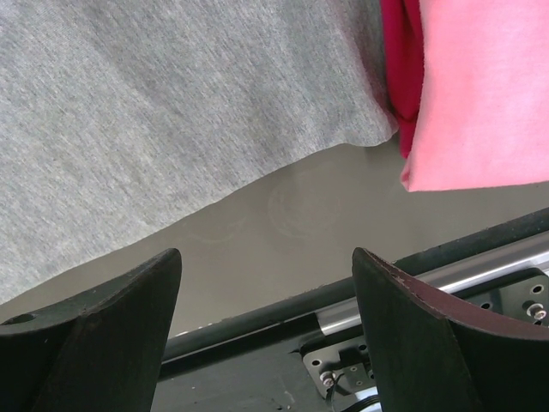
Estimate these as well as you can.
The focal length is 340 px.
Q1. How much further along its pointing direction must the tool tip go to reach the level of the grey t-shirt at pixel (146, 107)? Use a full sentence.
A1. Depth-wise, along the approach, the grey t-shirt at pixel (146, 107) lies in front of the fingers by 7.7 centimeters.

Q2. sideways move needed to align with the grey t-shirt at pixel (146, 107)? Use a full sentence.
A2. Centering the tool tip on the grey t-shirt at pixel (146, 107) calls for a sideways translation of 6.5 centimeters to the left.

